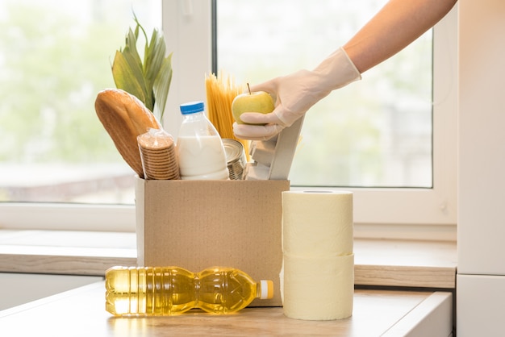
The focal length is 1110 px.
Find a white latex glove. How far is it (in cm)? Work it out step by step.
Position in the image: (296, 96)
Edges: (236, 136), (351, 60)
Apparent size = sqrt((351 - 236)^2 + (136 - 60)^2) = 138 px
Real size ≈ 22.6 cm
Distance from the camera = focal length * real size / apparent size = 1110 * 22.6 / 138 = 181.8 cm
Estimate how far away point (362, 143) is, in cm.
258.0
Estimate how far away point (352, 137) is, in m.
2.584
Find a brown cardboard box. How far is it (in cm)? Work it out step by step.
Position in the image: (213, 226)
Edges: (137, 213), (281, 237)
Apparent size = sqrt((281 - 137)^2 + (237 - 213)^2) = 146 px
Real size ≈ 23.8 cm
Distance from the camera = focal length * real size / apparent size = 1110 * 23.8 / 146 = 180.9 cm
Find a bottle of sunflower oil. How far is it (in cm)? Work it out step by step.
Position in the image: (181, 289)
Edges: (106, 291), (273, 289)
Apparent size = sqrt((273 - 106)^2 + (291 - 289)^2) = 167 px
Real size ≈ 26.4 cm
Distance from the camera = focal length * real size / apparent size = 1110 * 26.4 / 167 = 175.5 cm
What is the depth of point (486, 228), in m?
1.926
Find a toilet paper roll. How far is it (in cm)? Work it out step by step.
Position in the image: (317, 222)
Edges: (282, 221), (352, 224)
Apparent size = sqrt((352 - 282)^2 + (224 - 221)^2) = 70 px
Real size ≈ 10.7 cm
Distance from the camera = focal length * real size / apparent size = 1110 * 10.7 / 70 = 169.7 cm
